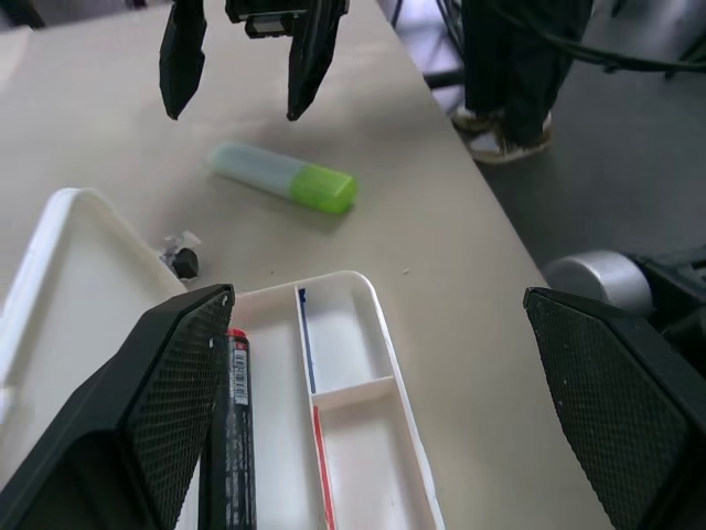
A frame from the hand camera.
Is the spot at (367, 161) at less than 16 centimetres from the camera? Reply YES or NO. NO.
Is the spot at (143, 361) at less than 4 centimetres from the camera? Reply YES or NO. NO.
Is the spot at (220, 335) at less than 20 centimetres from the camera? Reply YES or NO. YES.
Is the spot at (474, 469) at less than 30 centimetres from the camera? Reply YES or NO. YES.
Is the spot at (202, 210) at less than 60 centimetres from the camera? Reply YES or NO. YES.
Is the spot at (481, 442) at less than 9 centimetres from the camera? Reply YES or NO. NO.
